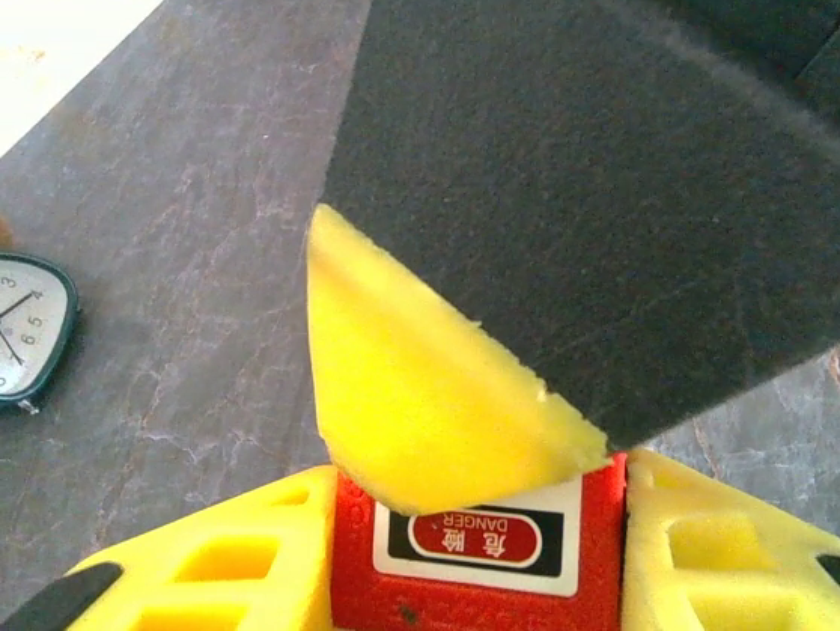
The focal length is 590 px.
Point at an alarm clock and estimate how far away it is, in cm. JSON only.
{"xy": [38, 292], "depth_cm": 33.8}
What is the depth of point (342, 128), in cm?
5.3
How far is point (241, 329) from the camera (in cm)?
32.9
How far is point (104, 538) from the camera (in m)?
0.28
